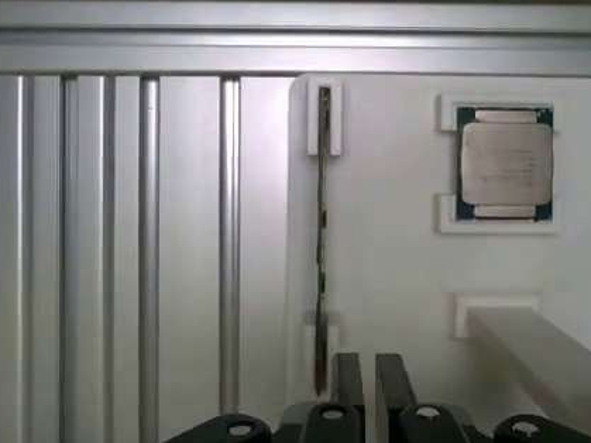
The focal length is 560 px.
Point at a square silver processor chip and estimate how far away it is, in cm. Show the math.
Position in the image: (505, 157)
Endpoints: (461, 164), (552, 164)
Size in pixels = 552 - 461 = 91 px
Real size ~ 4.2 cm
Depth = focal length * real size / size in pixels = 560 * 4.2 / 91 = 25.8 cm
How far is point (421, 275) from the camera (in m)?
0.265
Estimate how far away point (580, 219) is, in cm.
26.7
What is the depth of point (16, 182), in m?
0.271
